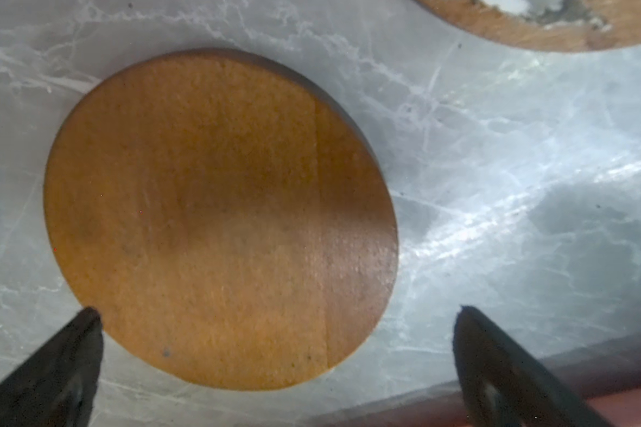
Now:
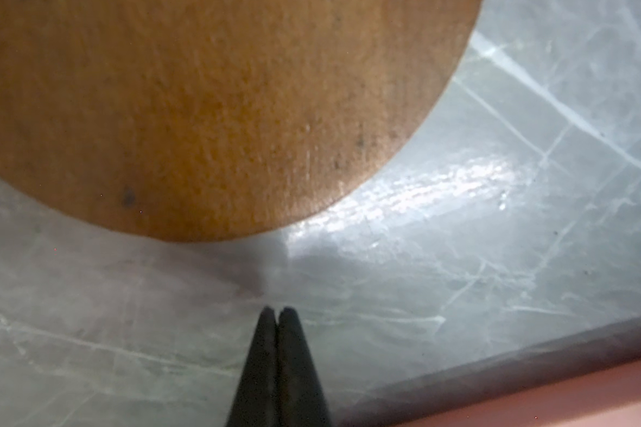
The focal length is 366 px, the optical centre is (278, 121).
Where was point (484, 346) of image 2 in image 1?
[389, 384]
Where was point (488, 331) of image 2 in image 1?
[385, 369]
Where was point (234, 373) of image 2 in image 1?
[185, 401]
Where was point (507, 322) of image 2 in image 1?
[400, 361]
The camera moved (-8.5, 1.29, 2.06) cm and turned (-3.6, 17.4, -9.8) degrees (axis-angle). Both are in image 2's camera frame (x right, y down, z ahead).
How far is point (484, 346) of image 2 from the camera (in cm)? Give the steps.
Match in image 1: (389, 384)
Lens distortion: small, but non-square pixels can throw off triangulation
Estimated depth ≈ 12.1 cm
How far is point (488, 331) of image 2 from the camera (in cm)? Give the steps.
Match in image 1: (385, 369)
Lens distortion: small, but non-square pixels can throw off triangulation
Estimated depth ≈ 11.8 cm
